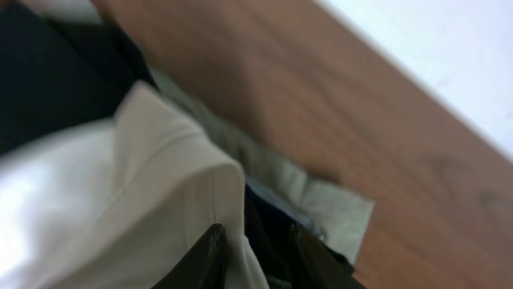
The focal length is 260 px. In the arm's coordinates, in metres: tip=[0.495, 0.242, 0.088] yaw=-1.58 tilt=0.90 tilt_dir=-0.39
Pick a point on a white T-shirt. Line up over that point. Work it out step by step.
White T-shirt: at (104, 185)
Where the gripper would land: (197, 239)
Error right in the picture ≈ -0.059 m
Error up in the picture ≈ 0.027 m
Picture right, in the arm's axes = (cos(yaw), sin(yaw)) = (cos(-1.58), sin(-1.58)) = (-0.009, -1.000)
Picture up, in the arm's axes = (-sin(yaw), cos(yaw)) = (1.000, -0.009)
Move = error right × picture right + error up × picture up = -0.059 × (-0.009, -1.000) + 0.027 × (1.000, -0.009) = (0.028, 0.059) m
Goal = tip + move = (0.495, 0.242) + (0.028, 0.059) = (0.523, 0.301) m
Distance to move = √(0.028² + 0.059²) = 0.065 m
Lined up to begin with (within 0.02 m)? 0.065 ≥ 0.02, so no
